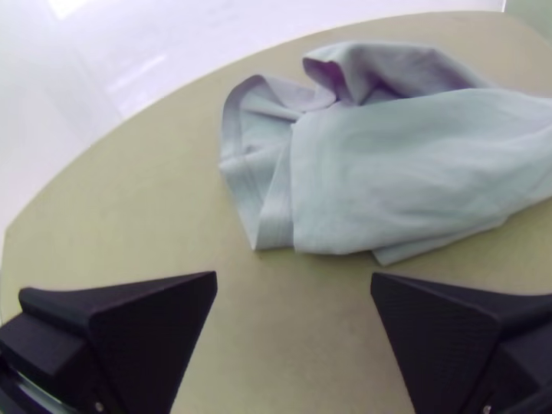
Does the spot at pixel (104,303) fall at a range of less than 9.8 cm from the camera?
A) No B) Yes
B
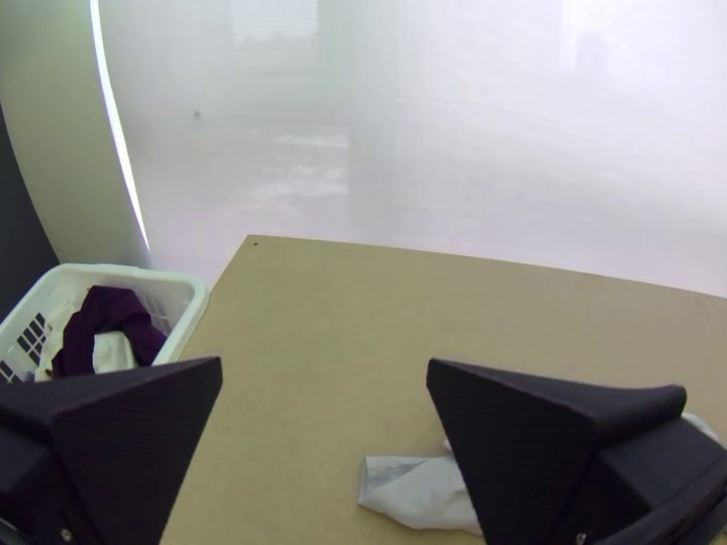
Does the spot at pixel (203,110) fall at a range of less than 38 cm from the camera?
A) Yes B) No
B
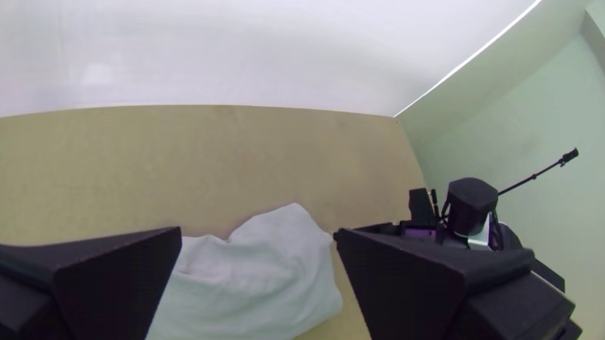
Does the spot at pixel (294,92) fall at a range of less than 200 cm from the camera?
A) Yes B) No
A
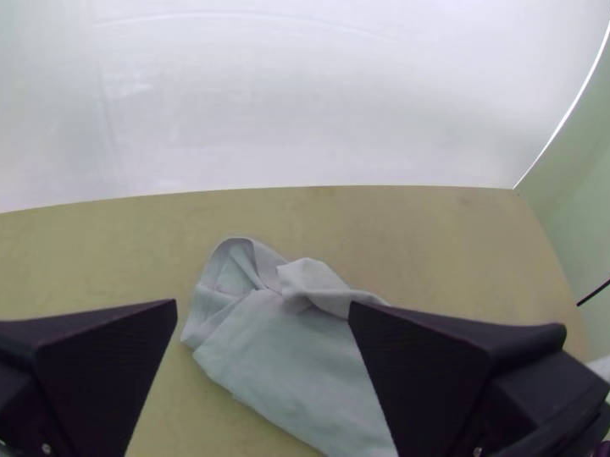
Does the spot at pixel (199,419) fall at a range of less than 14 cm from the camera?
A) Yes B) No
B
